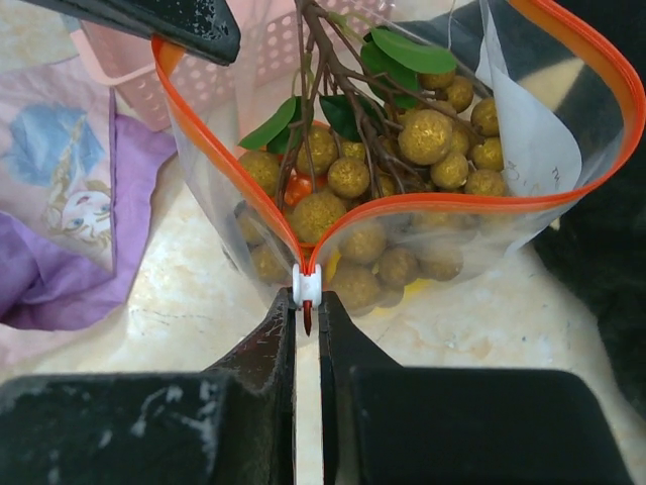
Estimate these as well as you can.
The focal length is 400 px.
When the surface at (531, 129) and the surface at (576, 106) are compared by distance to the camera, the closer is the surface at (576, 106).
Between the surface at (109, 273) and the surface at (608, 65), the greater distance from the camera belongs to the surface at (109, 273).
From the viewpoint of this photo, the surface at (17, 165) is 13.6 inches away.
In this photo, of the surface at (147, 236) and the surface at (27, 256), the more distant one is the surface at (147, 236).
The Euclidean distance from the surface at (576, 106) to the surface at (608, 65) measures 0.7 inches.
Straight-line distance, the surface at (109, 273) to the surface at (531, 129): 12.8 inches.
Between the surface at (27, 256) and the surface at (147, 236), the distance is 3.5 inches.
